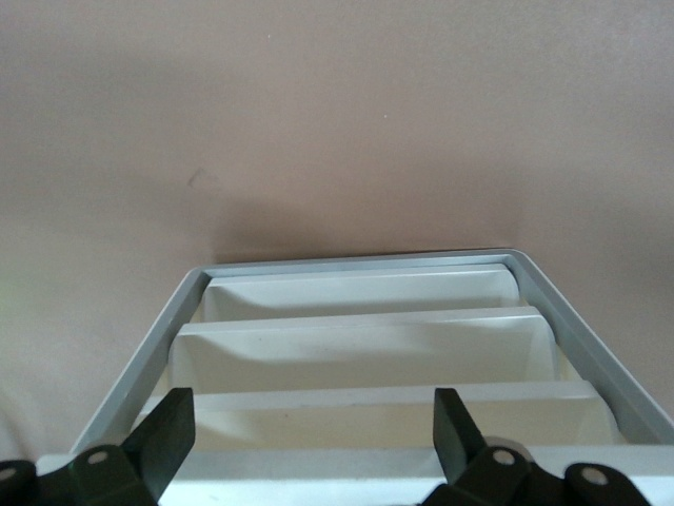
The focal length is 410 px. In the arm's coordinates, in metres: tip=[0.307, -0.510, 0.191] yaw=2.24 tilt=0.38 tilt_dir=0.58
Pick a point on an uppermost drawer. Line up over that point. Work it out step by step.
Uppermost drawer: pixel (448, 287)
Spot straight below the gripper: (335, 223)
Error right in the picture ≈ 0.093 m
Error up in the picture ≈ -0.047 m
Picture right, in the arm's axes = (cos(yaw), sin(yaw)) = (cos(2.24), sin(2.24)) = (-0.620, 0.784)
Picture up, in the arm's axes = (-sin(yaw), cos(yaw)) = (-0.784, -0.620)
Move = error right × picture right + error up × picture up = 0.093 × (-0.620, 0.784) + (-0.047) × (-0.784, -0.620) = (-0.021, 0.102) m
Target = tip + move = (0.307, -0.510) + (-0.021, 0.102) = (0.286, -0.408) m
Length of the move = √((-0.021)² + 0.102²) = 0.104 m
Lined up before the move (within 0.02 m)? 0.104 ≥ 0.02, so no
